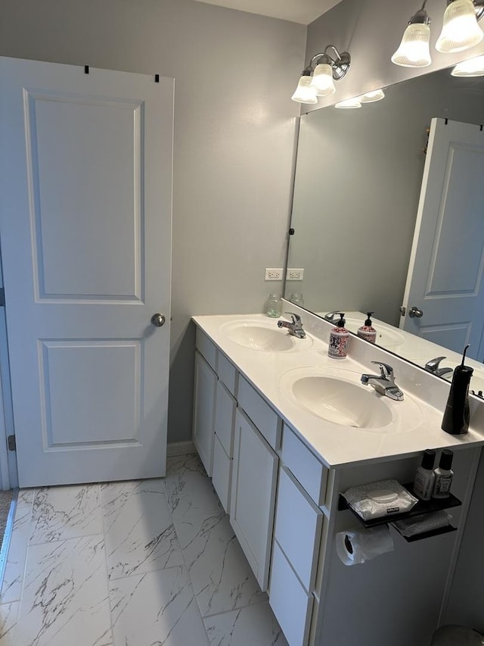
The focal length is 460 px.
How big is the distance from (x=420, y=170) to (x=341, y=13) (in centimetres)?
100

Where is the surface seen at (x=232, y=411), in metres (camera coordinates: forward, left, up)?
(2.05, 0.04, -0.40)

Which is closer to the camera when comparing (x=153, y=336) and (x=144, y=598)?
(x=144, y=598)

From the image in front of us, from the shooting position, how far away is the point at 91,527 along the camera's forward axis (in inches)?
85.9

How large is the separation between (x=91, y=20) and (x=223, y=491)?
231cm

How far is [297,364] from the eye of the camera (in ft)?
6.47

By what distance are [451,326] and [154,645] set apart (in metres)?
1.56

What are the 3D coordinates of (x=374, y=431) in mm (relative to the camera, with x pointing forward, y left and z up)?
(1432, -417, -340)

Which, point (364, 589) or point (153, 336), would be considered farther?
point (153, 336)

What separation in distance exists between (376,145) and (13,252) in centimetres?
174

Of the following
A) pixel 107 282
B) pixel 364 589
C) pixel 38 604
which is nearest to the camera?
pixel 364 589

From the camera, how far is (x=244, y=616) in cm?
177

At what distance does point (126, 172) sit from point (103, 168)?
10 centimetres

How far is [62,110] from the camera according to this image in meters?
2.04

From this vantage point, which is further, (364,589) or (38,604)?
(38,604)

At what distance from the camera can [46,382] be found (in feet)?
7.64

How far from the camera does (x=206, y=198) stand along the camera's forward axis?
2496 mm

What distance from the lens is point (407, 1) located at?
1764 mm

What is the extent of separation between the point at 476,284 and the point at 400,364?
44 cm

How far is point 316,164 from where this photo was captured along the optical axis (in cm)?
248

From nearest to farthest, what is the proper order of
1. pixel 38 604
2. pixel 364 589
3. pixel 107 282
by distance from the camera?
pixel 364 589, pixel 38 604, pixel 107 282

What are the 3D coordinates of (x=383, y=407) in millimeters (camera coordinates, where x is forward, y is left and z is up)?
(1647, -510, -304)

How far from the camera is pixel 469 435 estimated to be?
56.9 inches
